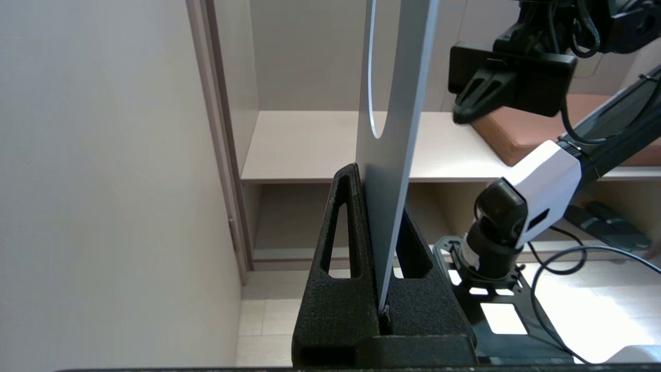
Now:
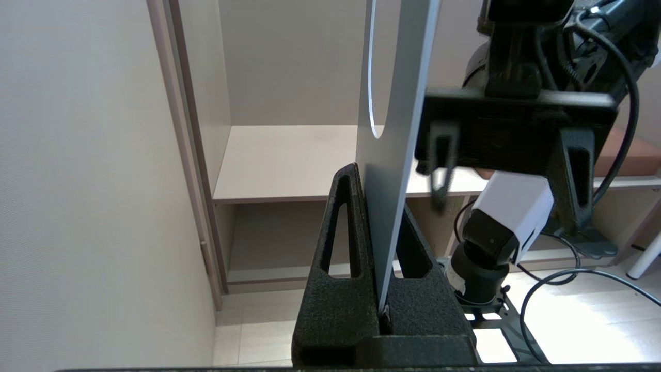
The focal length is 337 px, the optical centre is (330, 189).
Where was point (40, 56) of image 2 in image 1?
[98, 38]
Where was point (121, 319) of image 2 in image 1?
[161, 276]
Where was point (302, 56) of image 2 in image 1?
[328, 42]
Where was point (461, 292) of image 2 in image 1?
[475, 267]
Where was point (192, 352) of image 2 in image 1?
[220, 319]
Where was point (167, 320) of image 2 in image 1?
[198, 285]
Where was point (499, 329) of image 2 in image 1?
[511, 305]
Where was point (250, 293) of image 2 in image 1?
[274, 271]
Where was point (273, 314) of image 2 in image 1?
[295, 292]
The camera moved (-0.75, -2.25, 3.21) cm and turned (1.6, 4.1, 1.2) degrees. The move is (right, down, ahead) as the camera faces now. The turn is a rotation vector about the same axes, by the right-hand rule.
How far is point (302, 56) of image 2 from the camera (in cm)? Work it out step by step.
In image 1: (328, 42)
Lens distortion: small
Corrected for the turn = (328, 42) rotated by (-1.6, -4.1, -1.2) degrees = (301, 53)
Parallax in y = 53 - 56 = -3 px, too small to triangulate
Depth: about 118.5 cm
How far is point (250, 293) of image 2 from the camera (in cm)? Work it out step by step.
In image 1: (274, 271)
Lens distortion: small
Corrected for the turn = (274, 271) rotated by (-1.6, -4.1, -1.2) degrees = (250, 284)
Parallax in y = 284 - 293 = -9 px, too small to triangulate
Depth: about 112.2 cm
